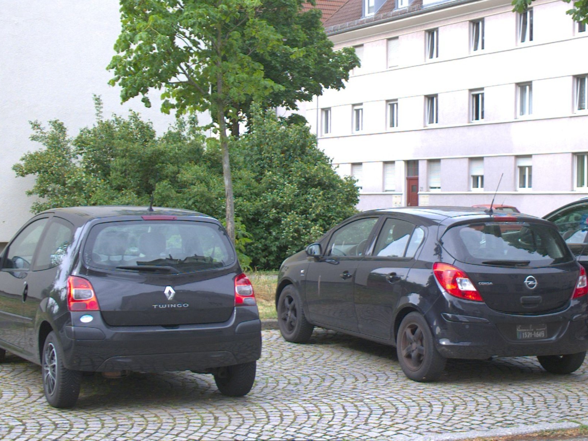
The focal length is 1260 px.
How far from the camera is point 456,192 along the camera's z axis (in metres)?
57.3

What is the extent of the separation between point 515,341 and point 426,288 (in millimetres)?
883

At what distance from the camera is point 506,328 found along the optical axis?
1047cm

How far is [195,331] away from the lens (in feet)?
30.4

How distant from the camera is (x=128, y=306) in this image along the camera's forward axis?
9.10 metres

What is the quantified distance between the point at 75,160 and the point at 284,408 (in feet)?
47.9

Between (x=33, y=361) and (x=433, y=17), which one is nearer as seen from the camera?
(x=33, y=361)

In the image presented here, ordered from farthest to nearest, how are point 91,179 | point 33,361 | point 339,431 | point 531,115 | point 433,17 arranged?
point 433,17
point 531,115
point 91,179
point 33,361
point 339,431

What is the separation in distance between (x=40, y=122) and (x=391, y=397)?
1612cm

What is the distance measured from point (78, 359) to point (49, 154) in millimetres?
14912

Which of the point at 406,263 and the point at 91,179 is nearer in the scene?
the point at 406,263

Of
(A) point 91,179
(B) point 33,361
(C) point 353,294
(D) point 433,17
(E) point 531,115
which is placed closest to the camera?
(B) point 33,361

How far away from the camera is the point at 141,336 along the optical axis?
9.12 metres

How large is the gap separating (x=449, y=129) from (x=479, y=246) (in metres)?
47.6

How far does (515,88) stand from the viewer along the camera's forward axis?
5340 cm

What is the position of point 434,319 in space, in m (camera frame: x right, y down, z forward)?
(1.20, 0.83, 10.71)

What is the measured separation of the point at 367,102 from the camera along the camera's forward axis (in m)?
64.9

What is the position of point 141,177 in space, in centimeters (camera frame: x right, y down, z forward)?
(-284, -80, 2347)

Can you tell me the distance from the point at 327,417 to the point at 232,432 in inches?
34.6

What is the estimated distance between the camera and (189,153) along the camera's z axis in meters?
23.4

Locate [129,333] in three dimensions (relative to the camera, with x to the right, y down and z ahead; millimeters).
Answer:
(-1193, 815, 9151)

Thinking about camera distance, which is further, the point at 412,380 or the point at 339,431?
the point at 412,380

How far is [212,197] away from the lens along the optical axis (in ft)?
74.3
